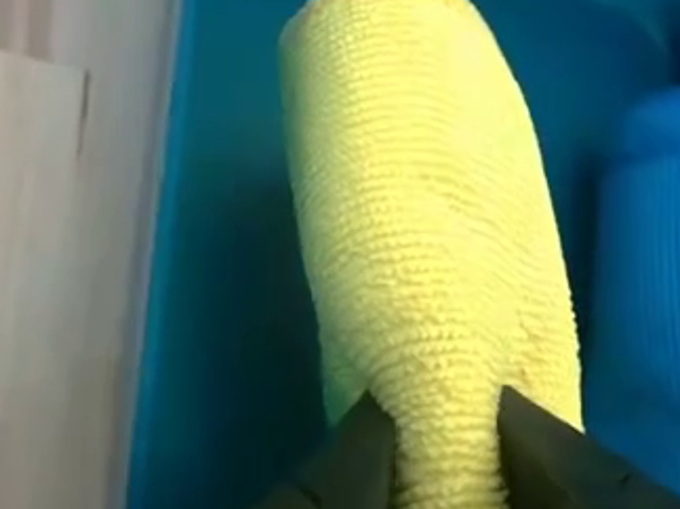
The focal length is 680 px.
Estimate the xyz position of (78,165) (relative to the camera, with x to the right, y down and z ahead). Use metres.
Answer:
(-0.054, -0.018, 0.145)

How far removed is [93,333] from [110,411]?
1.6cm

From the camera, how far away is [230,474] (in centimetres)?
13.9

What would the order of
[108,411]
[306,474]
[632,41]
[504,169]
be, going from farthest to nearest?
[632,41] → [108,411] → [504,169] → [306,474]

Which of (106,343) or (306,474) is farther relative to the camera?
(106,343)

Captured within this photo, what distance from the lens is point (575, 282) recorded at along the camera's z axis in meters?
0.191

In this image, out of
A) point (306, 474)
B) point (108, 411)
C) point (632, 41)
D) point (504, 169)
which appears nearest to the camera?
point (306, 474)

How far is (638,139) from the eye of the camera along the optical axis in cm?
18.5

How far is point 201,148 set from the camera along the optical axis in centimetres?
15.7

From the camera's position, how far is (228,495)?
13.8 centimetres

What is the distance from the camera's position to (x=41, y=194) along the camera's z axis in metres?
0.140

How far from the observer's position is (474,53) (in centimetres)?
12.1

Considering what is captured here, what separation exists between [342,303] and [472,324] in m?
0.019

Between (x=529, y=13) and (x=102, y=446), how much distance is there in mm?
176

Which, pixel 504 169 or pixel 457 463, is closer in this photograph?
pixel 457 463

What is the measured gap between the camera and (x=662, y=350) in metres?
0.152

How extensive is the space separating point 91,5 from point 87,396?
0.283 ft

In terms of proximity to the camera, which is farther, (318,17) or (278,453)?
(278,453)

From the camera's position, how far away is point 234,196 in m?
0.157

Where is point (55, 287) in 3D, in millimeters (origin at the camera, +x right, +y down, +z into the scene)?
(-56, 7, 136)

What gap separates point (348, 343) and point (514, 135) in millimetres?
50

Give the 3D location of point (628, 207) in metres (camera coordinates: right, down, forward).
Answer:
(0.074, -0.012, 0.174)
